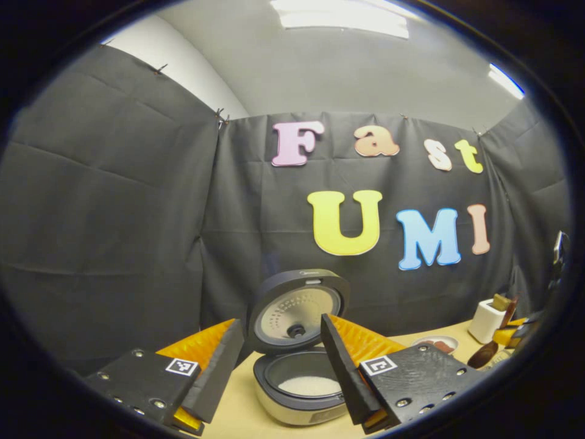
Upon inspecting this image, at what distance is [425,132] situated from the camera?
0.909 m

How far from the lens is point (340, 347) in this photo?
9.9 cm

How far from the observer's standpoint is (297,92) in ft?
7.014

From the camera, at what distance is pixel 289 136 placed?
3.410 ft

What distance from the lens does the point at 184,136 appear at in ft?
2.727

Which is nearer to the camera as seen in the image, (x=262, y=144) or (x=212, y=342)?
(x=212, y=342)

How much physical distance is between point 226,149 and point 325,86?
191.3 centimetres

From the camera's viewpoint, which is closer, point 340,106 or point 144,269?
point 144,269

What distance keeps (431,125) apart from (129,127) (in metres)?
1.672

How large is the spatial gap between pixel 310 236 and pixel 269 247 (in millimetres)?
194

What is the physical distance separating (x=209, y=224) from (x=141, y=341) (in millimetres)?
738

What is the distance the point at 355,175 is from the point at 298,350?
85.8 cm

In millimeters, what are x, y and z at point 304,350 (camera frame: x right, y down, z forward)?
(36, 357, 372)

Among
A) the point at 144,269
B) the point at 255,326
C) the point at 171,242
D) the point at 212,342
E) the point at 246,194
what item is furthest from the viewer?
the point at 246,194

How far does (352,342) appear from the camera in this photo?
0.104 metres

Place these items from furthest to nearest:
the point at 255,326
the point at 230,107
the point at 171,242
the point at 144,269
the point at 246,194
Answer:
the point at 230,107, the point at 246,194, the point at 171,242, the point at 144,269, the point at 255,326

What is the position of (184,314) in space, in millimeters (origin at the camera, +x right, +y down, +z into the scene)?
(-490, 505, 702)

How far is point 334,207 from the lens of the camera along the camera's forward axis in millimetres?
875

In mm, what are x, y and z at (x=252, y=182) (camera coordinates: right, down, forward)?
(-207, -223, 986)

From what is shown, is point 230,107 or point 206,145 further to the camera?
point 230,107

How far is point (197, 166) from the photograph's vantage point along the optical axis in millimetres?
932

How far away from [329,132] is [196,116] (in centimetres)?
80.1

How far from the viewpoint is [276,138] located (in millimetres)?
1049
